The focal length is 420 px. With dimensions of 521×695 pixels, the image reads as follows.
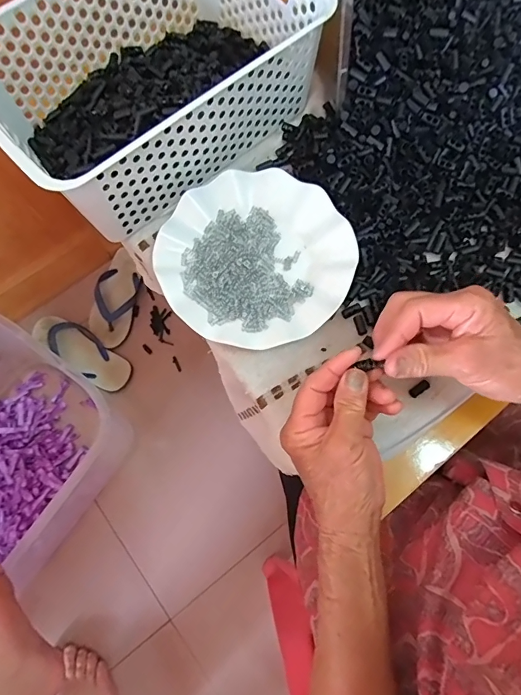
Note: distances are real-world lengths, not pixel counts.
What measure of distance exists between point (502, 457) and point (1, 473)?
822 millimetres

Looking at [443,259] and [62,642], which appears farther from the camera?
[62,642]

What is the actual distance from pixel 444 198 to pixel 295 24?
22.8 cm

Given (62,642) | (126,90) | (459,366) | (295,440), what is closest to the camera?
(459,366)

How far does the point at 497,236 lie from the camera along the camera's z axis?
0.42 metres

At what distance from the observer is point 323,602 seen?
0.30 meters

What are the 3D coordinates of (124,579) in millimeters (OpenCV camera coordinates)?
(-252, 431, 790)

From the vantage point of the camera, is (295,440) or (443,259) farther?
(443,259)

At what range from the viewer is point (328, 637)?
0.961 ft

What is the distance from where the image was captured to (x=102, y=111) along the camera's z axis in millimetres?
420

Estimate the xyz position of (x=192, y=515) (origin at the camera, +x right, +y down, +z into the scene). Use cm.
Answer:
(-13.6, 33.5, 84.8)

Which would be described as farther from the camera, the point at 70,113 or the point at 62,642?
the point at 62,642

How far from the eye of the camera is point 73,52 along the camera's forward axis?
0.44 m

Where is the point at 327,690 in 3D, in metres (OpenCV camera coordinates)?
(0.045, 0.231, 0.285)

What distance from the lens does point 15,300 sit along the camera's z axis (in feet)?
3.00

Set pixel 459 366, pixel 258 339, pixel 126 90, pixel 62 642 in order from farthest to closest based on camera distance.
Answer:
1. pixel 62 642
2. pixel 126 90
3. pixel 258 339
4. pixel 459 366

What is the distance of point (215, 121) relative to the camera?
14.94 inches

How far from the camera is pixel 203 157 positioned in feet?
1.35

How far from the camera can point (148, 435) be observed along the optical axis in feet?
2.88

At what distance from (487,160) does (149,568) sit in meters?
0.84

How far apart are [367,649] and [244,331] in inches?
10.14

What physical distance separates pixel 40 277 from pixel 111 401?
0.32 m

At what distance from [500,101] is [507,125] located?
0.079 feet
